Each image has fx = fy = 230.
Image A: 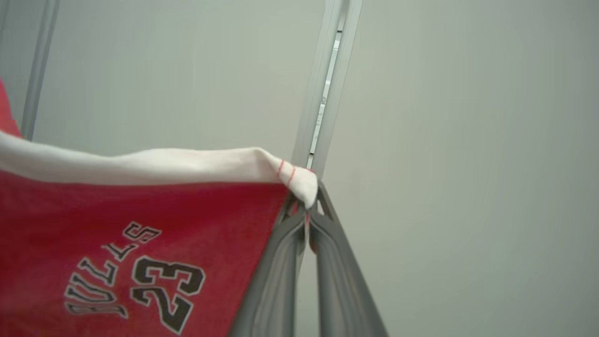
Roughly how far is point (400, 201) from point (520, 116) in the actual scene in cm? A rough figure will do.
25 cm
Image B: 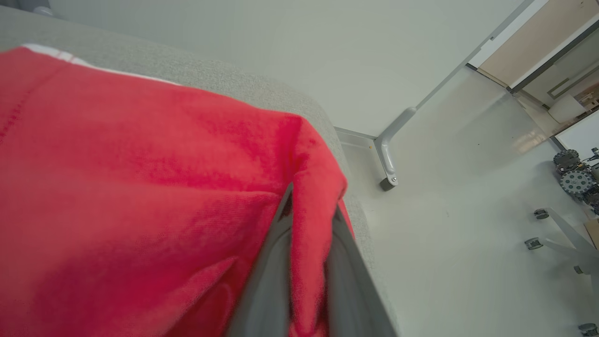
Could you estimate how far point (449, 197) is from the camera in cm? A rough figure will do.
120 cm
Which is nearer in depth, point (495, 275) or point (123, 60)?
Point (123, 60)
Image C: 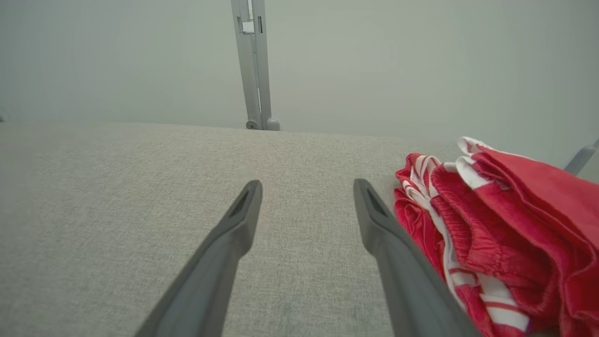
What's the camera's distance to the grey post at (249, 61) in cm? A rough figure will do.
57 cm
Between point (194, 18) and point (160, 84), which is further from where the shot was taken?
Point (160, 84)
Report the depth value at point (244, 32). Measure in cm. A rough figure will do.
53 cm
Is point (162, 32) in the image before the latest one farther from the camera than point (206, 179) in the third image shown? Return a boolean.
True
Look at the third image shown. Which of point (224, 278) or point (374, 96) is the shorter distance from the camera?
Point (224, 278)
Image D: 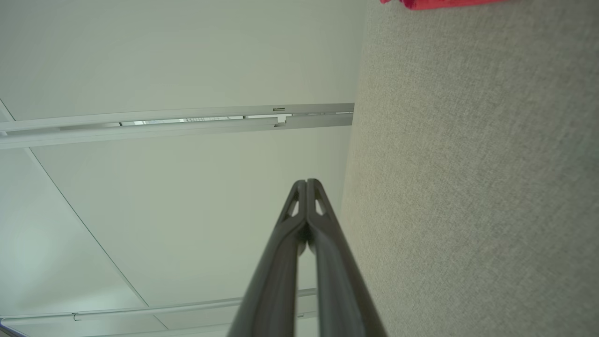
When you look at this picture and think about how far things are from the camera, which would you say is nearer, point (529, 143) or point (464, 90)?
Point (529, 143)
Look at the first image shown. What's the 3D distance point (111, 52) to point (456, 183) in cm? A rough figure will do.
72 cm
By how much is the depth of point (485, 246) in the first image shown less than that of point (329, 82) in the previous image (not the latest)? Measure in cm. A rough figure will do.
18 cm
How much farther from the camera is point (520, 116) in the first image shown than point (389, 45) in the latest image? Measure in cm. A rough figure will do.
15 cm
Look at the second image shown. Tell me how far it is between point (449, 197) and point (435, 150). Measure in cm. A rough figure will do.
33 cm
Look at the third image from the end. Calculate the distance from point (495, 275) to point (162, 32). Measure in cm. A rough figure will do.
148 cm
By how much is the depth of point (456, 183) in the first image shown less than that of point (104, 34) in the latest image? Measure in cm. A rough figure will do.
9 cm
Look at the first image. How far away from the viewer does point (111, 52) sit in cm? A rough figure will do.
47 cm
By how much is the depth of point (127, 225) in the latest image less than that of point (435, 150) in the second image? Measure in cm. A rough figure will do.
68 cm
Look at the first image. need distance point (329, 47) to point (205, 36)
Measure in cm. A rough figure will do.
24 cm
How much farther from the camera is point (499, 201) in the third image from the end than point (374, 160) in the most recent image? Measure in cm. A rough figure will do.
110 cm
